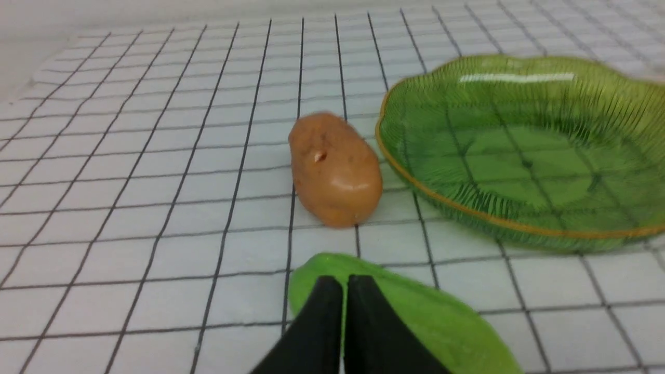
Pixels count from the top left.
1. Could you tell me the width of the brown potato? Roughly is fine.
62 millimeters.
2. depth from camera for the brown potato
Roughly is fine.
305 millimeters.
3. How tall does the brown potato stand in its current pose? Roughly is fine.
64 millimeters.
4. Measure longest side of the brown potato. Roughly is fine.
87 millimeters.
